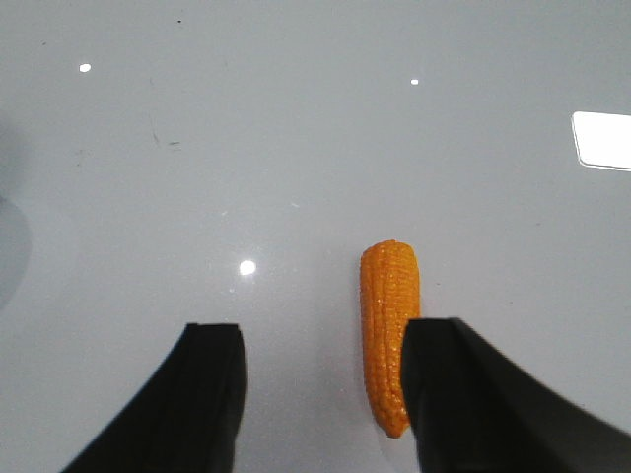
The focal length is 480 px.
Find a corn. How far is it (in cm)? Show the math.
Position in the image: (388, 275)
Edge pixels: (388, 240), (394, 436)
Size in pixels = √((394 − 388)² + (436 − 240)²) = 196 px
Physical size ≈ 13.4 cm
Depth = focal length × physical size / size in pixels = 480 × 13.4 / 196 = 32.8 cm
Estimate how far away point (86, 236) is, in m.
0.422
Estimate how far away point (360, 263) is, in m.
0.401
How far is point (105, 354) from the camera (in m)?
0.358
